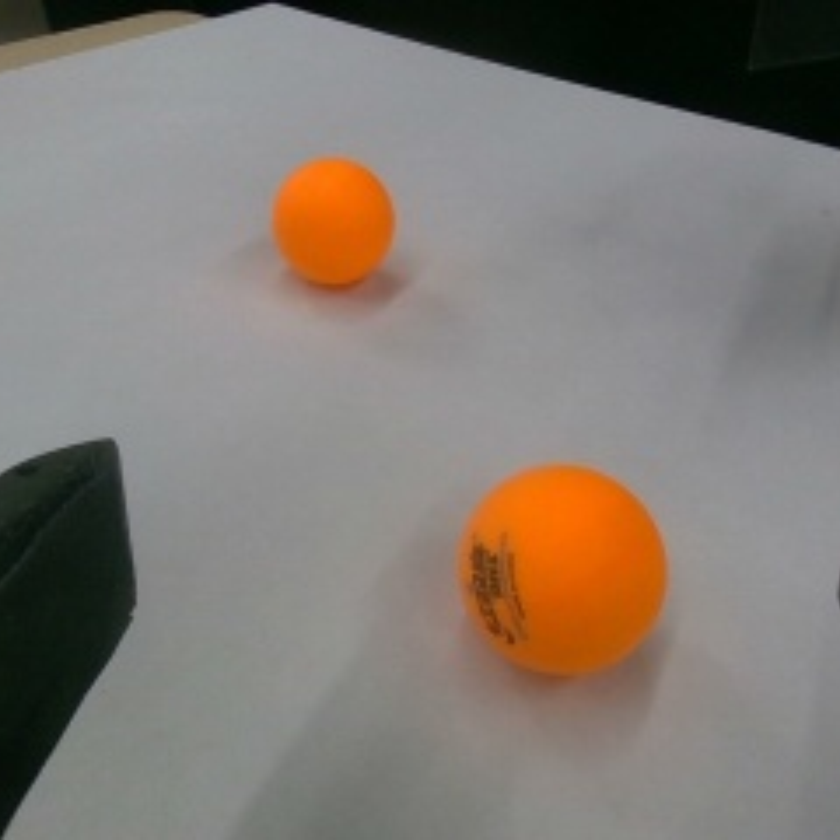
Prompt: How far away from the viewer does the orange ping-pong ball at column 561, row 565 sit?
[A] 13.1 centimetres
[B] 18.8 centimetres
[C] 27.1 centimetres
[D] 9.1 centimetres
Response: A

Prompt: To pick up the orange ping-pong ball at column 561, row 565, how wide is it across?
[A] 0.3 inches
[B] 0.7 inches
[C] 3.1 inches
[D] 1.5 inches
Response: D

